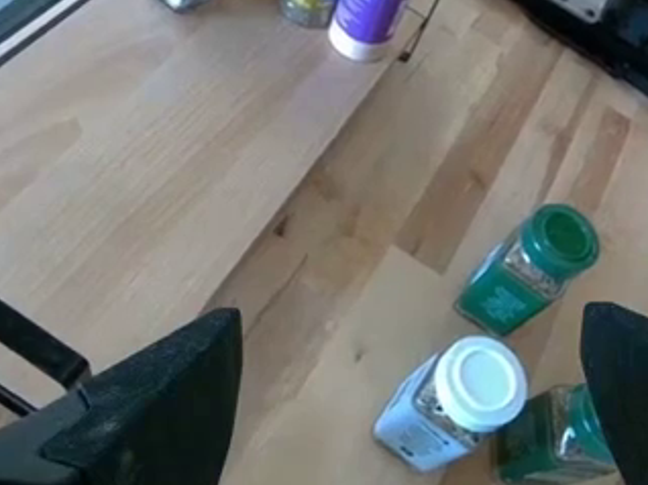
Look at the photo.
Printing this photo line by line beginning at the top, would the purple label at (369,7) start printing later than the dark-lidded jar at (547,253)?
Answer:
no
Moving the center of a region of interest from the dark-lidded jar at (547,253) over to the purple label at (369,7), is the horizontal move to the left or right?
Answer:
left
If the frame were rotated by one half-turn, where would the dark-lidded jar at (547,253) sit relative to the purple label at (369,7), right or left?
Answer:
left
